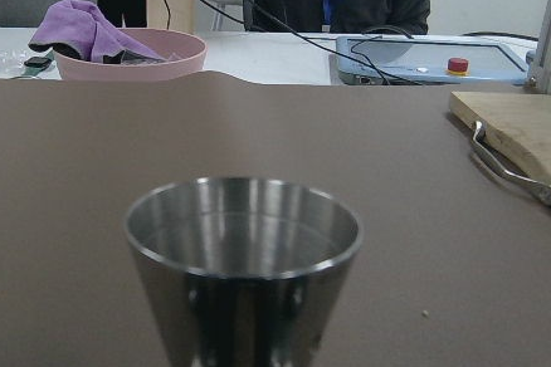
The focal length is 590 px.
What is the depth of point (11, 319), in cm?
26.1
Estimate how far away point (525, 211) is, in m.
0.36
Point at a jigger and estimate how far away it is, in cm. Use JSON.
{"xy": [243, 259], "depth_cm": 12.9}
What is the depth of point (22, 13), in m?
1.29
